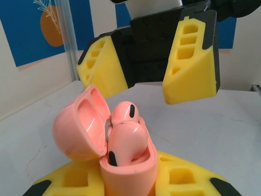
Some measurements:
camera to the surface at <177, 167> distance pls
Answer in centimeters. 7.0 centimeters
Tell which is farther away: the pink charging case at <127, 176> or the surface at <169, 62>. the surface at <169, 62>
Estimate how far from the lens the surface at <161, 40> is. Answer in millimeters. 165 millimeters
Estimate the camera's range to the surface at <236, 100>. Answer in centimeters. 52.5 centimeters
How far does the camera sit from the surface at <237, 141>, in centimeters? 36.4 centimeters
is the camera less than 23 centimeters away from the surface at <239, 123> no
